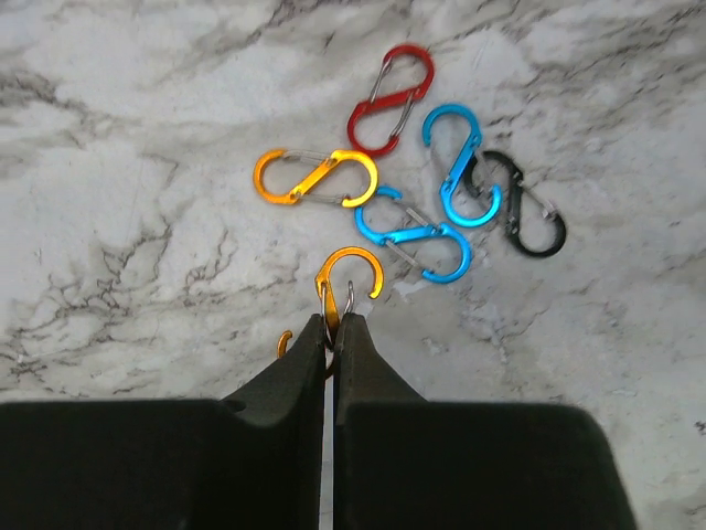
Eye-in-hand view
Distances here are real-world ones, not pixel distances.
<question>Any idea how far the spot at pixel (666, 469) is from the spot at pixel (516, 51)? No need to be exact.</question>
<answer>about 18 cm</answer>
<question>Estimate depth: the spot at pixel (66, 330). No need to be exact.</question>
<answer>about 18 cm</answer>
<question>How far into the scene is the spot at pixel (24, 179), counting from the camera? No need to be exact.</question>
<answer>about 18 cm</answer>
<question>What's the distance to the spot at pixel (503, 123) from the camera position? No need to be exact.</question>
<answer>about 18 cm</answer>
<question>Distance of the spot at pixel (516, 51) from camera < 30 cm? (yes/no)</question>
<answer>yes</answer>
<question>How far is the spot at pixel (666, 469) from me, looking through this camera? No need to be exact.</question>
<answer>about 17 cm</answer>
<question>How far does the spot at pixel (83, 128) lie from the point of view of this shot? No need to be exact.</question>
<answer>about 18 cm</answer>
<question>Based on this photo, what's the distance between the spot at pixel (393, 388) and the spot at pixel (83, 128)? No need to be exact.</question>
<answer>about 18 cm</answer>
